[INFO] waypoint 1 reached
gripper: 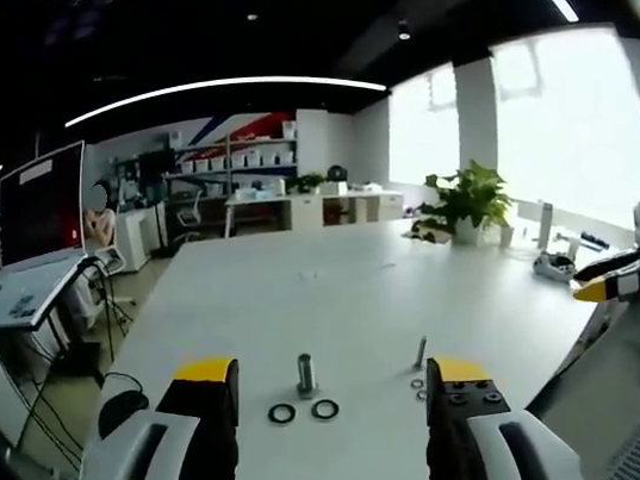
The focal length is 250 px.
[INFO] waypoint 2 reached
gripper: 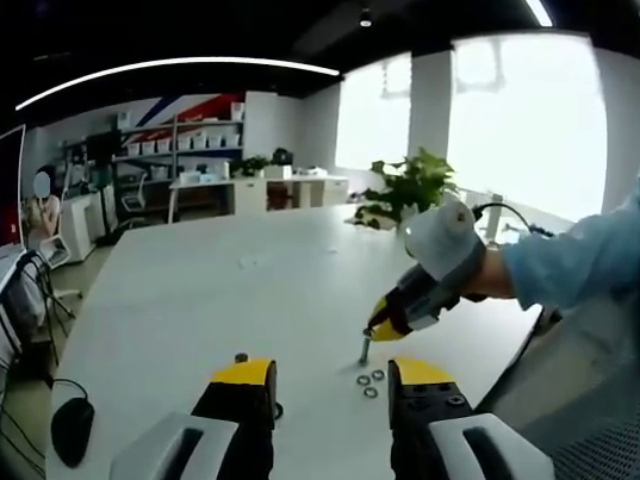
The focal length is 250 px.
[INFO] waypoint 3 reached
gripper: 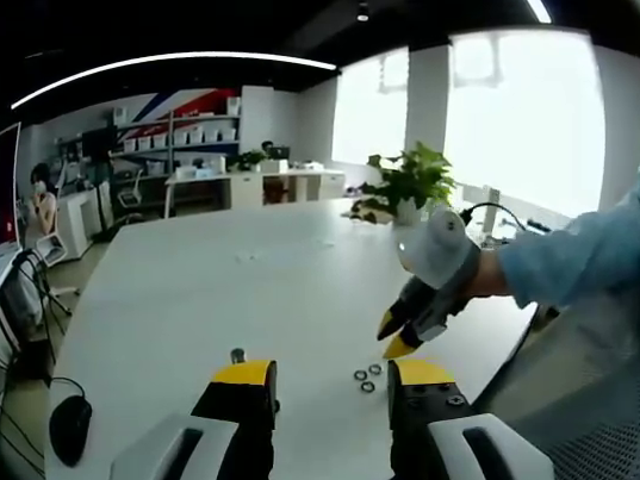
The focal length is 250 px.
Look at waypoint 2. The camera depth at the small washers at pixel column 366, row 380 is 30.9 centimeters.
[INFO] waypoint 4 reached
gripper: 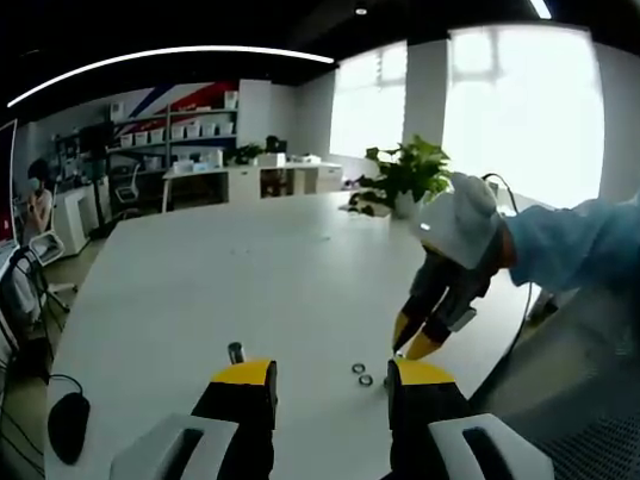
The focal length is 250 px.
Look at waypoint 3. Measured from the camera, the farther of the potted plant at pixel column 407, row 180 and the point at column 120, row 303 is the potted plant at pixel column 407, row 180.
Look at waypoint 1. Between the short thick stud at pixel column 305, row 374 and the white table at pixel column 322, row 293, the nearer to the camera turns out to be the short thick stud.
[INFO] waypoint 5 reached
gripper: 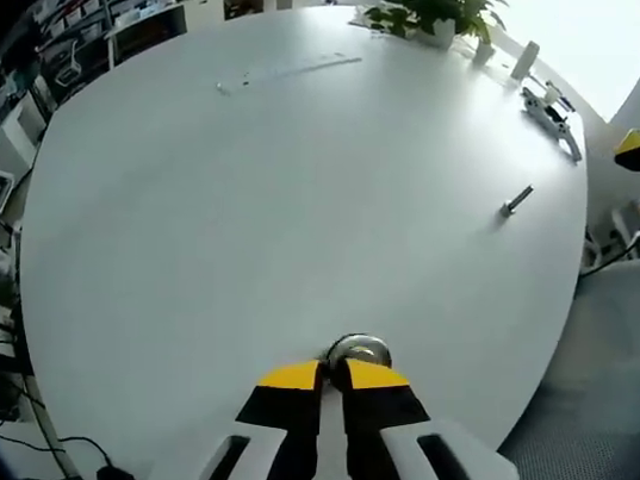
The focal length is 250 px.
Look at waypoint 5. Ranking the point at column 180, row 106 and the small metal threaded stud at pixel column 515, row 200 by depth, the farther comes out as the point at column 180, row 106.
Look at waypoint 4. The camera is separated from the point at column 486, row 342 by 34.7 centimeters.
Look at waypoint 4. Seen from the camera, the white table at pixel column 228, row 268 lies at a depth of 56.7 centimeters.
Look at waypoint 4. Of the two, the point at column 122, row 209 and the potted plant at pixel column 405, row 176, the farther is the point at column 122, row 209.
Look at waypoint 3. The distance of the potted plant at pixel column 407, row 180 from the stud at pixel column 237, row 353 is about 90.4 centimeters.
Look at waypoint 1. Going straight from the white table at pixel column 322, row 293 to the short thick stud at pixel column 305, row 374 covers 31.5 centimeters.
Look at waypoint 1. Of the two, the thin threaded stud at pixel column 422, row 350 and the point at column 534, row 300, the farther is the point at column 534, row 300.
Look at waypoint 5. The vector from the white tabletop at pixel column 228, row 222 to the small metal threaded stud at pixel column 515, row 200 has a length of 32.8 centimeters.
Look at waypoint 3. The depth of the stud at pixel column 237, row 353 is 25.8 centimeters.
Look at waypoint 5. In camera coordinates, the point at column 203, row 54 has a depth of 42.3 centimeters.
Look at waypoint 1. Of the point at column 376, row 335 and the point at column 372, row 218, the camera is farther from the point at column 372, row 218.
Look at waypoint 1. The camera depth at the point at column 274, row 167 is 529.5 centimeters.
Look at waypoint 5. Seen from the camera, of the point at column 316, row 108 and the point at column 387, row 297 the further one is the point at column 316, row 108.
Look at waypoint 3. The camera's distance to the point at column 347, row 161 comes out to 422.4 centimeters.
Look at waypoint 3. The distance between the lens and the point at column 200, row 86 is 441.8 centimeters.
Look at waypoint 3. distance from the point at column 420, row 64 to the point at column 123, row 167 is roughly 560.7 centimeters
